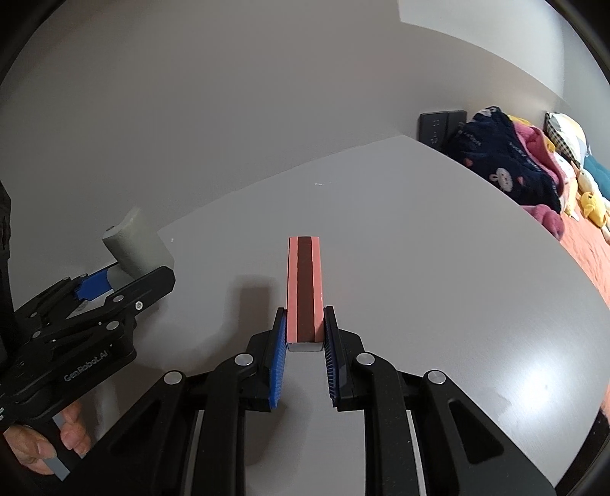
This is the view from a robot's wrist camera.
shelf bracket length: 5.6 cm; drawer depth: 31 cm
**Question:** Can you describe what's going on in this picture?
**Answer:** A black two-fingered gripper holds a pink and brown striped block upright over a smooth grey surface. At the left, part of another black gripper holds a grey object, with a person's fingers visible below it. In the background on the right are a dark blue patterned fabric, some pink fabric and what look like soft toys.

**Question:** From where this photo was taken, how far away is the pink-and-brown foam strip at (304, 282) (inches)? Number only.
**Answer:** 4.8

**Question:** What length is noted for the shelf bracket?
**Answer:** 5.6 cm

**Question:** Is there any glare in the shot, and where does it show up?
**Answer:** Yes, a bright reflection on the grey surface at the lower right.

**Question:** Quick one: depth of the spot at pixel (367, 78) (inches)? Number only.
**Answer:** 10.1

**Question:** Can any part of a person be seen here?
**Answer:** Yes, some fingers at the lower left.

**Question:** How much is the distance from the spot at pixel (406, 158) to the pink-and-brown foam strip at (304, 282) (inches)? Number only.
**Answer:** 11.0

